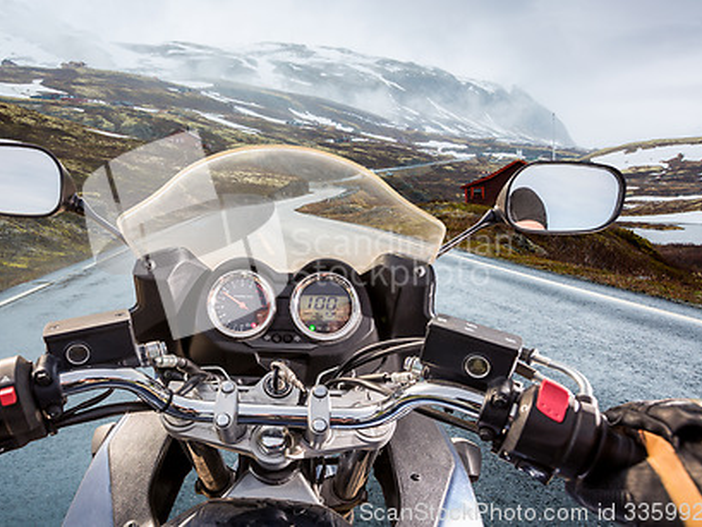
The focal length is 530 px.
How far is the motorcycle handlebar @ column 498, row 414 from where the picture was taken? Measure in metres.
0.415 metres
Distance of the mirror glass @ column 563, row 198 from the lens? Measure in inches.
26.9 inches
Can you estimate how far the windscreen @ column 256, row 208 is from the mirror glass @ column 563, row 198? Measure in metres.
0.401 metres
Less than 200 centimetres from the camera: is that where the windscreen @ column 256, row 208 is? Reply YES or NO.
YES
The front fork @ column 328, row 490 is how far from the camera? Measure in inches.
25.5 inches
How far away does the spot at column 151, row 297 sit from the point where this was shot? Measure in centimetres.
64.3 centimetres
